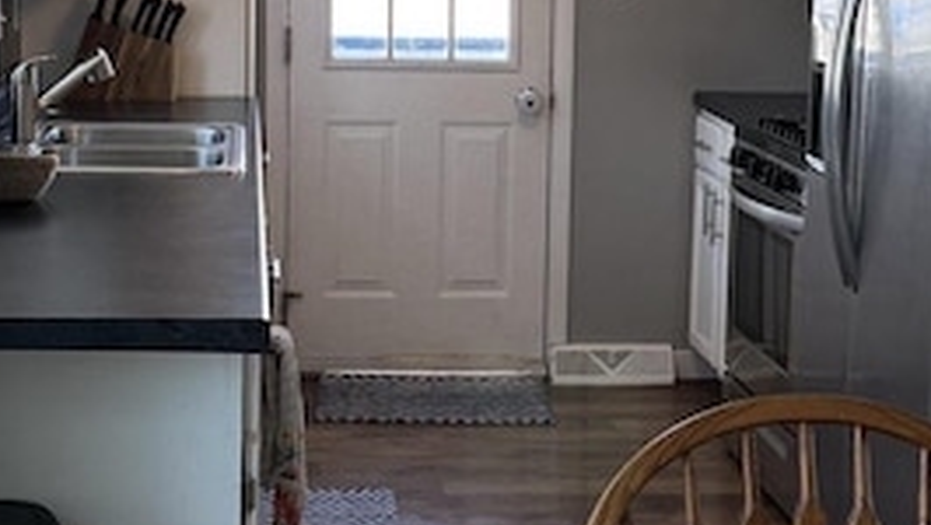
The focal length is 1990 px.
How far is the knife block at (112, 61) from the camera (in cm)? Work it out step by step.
Endpoints: (42, 96), (172, 96)
True size: about 35.1 cm
Apparent size = 172 - 42 = 130 px
Depth = focal length * true size / apparent size = 1990 * 35.1 / 130 = 537.3 cm
